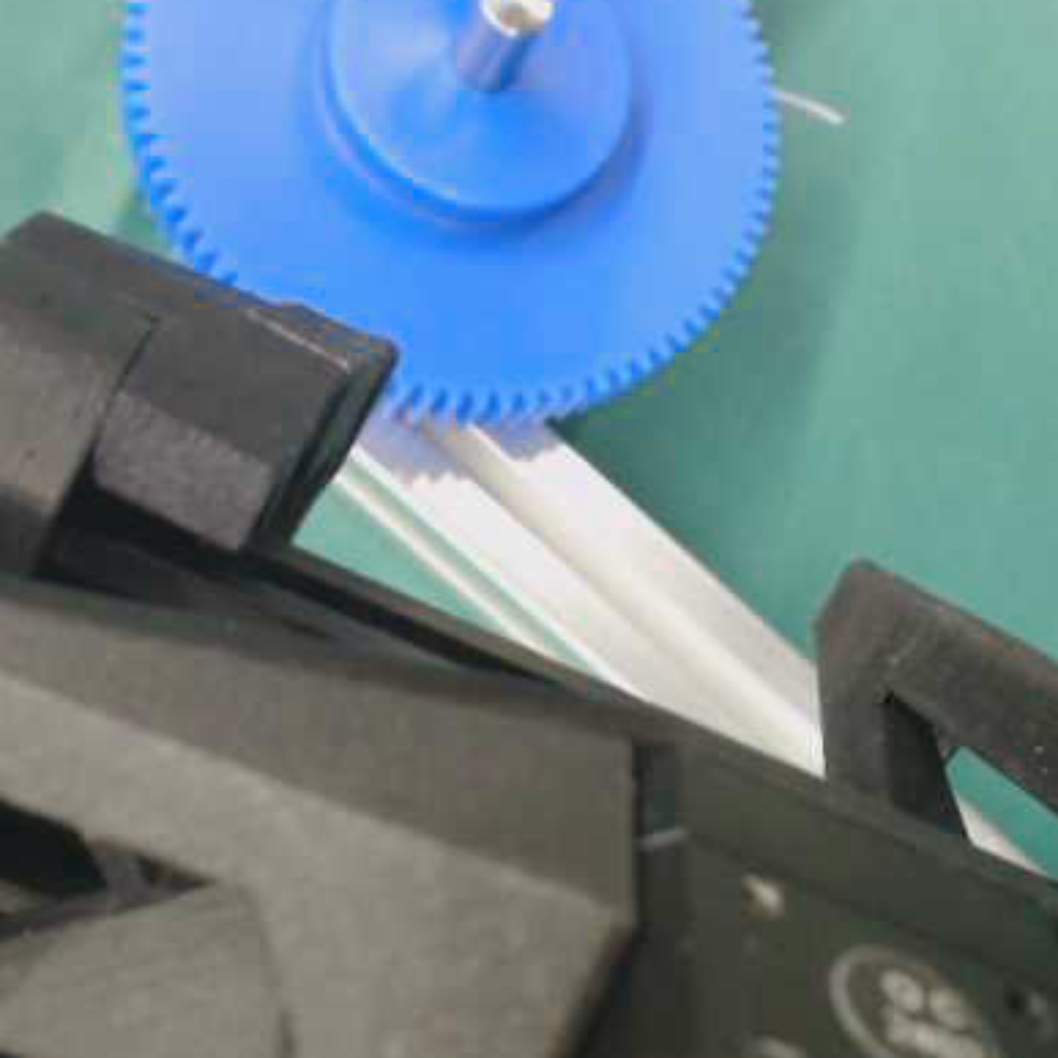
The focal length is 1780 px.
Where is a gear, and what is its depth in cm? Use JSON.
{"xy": [580, 244], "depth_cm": 31.5}
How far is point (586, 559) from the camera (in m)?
0.324
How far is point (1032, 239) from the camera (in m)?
0.370
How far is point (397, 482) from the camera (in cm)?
31.4
